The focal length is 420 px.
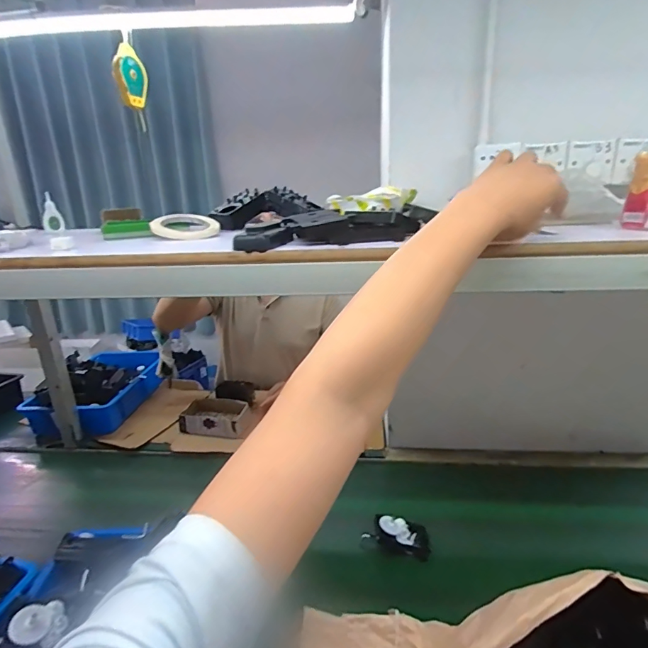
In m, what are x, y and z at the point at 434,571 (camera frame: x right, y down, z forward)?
(0.199, 0.444, 0.759)

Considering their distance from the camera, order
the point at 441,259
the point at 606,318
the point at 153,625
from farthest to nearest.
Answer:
the point at 606,318 > the point at 441,259 > the point at 153,625

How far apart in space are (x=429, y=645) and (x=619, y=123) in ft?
3.645

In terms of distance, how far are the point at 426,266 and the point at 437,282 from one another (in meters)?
0.017

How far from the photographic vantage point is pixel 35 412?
4.230ft

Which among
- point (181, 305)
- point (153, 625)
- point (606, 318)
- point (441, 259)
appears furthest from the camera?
point (181, 305)

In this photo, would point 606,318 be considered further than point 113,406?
No

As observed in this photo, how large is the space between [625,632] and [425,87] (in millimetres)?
979

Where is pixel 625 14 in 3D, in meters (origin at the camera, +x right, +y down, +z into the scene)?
(0.612, -0.628, 0.859)

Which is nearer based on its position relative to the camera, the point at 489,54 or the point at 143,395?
the point at 489,54

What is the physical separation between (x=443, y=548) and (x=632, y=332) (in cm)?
67.8

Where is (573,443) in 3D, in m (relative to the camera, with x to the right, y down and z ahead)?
(0.623, 0.298, 1.056)

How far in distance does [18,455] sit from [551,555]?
134.0 cm

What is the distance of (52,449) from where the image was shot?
1.192 meters

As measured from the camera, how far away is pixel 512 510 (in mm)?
866

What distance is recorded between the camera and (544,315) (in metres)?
1.067

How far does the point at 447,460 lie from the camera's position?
104.2cm

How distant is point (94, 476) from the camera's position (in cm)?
114.2

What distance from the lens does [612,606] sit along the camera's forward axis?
0.552 m

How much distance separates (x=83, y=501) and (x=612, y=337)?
139.0 cm

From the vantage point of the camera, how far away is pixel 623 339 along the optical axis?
1.011 metres

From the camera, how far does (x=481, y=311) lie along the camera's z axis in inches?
43.74

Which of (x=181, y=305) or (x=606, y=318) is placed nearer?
(x=606, y=318)
